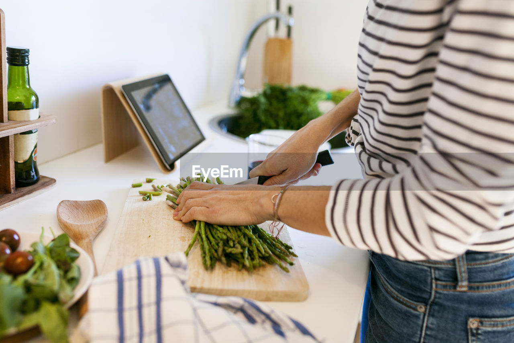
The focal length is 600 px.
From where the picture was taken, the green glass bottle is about 37.5 inches away.
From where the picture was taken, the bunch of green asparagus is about 33.0 inches away.
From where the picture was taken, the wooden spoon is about 34.1 inches away.
